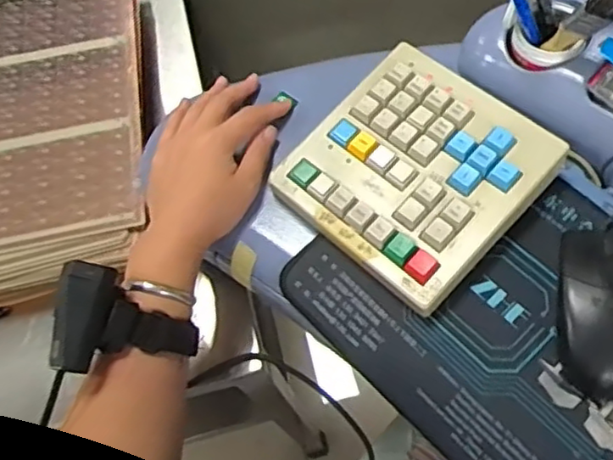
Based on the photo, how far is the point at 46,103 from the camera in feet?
2.128

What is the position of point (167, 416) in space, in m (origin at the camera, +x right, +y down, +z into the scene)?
(-0.098, 0.132, 0.461)

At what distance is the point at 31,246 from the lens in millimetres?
581

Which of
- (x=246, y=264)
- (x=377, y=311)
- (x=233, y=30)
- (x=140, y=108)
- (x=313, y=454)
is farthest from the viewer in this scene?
(x=313, y=454)

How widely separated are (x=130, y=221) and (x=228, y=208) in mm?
132

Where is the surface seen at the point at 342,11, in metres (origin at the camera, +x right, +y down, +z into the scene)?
(0.061, -0.359, 1.047)

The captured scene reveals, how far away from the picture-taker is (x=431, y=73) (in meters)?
0.490

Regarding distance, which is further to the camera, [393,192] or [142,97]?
[142,97]

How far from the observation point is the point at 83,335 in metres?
0.424

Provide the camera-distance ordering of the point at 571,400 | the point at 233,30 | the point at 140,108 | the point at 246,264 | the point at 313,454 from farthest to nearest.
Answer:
the point at 313,454, the point at 233,30, the point at 140,108, the point at 246,264, the point at 571,400

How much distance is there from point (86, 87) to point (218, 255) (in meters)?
0.259

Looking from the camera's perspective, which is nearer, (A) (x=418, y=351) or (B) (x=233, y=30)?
(A) (x=418, y=351)

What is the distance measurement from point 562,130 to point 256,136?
23.6 cm

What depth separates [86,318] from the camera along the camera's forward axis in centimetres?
42.4

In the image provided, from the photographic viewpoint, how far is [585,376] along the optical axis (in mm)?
396

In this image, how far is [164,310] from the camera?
454 mm

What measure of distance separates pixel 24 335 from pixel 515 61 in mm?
484

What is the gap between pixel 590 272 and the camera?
408 millimetres

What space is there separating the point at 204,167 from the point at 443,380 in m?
0.227

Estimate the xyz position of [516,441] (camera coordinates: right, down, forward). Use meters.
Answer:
(0.133, 0.133, 0.399)

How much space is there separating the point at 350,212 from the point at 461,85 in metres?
0.133

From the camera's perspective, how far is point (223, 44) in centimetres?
104.6
